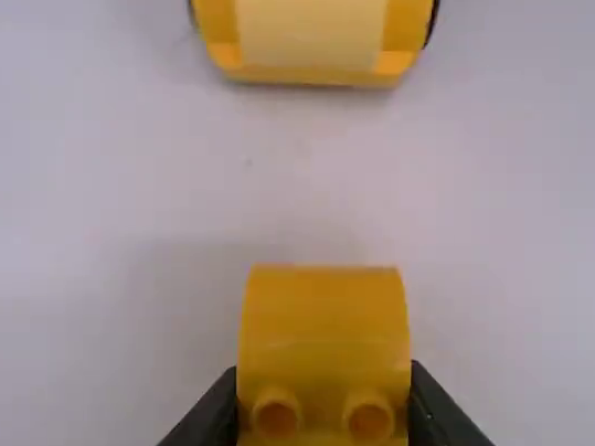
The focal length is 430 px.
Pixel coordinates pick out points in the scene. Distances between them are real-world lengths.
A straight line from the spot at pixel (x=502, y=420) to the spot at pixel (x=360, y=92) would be 0.104 m long.
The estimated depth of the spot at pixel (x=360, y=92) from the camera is 0.126 m.
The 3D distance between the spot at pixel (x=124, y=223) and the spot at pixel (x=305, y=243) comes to 0.052 m.
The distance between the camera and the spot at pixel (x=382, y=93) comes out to 0.125 m.
